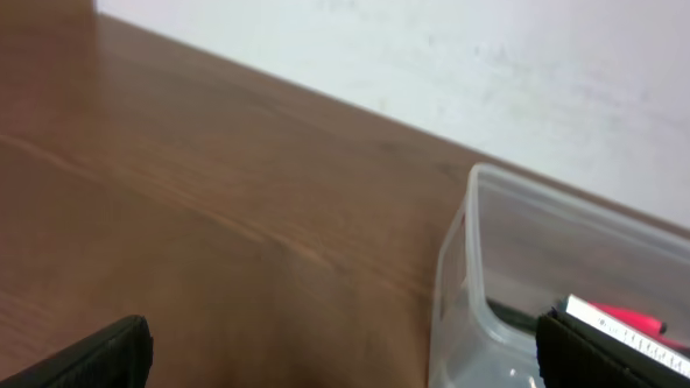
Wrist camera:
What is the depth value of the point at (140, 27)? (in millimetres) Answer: Approximately 643 mm
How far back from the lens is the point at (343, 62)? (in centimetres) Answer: Approximately 58.5 cm
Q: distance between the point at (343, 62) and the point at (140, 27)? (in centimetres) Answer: Approximately 35.3 cm
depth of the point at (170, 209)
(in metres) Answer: Approximately 0.335 m
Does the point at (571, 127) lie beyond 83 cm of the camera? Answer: No
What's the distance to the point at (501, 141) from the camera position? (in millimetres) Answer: Approximately 591 mm
